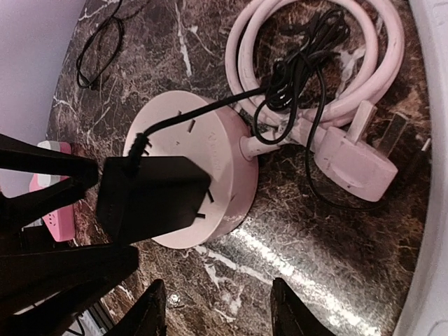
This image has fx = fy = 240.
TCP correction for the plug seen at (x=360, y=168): 53 mm to the right, then 53 mm up
